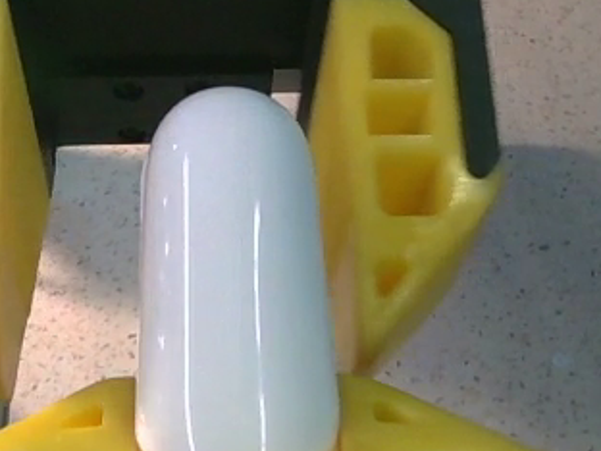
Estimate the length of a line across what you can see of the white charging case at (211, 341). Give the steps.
Real size ≈ 2.1 cm
Opposite edges: (139, 341), (334, 341)
Apparent size = 334 - 139 = 195 px
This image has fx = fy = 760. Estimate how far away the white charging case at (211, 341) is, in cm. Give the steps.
Depth = focal length · real size / apparent size = 760 · 2.1 / 195 = 8.2 cm
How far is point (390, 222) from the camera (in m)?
0.11
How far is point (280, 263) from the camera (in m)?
0.08
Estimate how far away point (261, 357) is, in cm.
7.4
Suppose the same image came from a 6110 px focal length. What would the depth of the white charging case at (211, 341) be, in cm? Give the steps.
Depth = focal length · real size / apparent size = 6110 · 2.1 / 195 = 65.8 cm
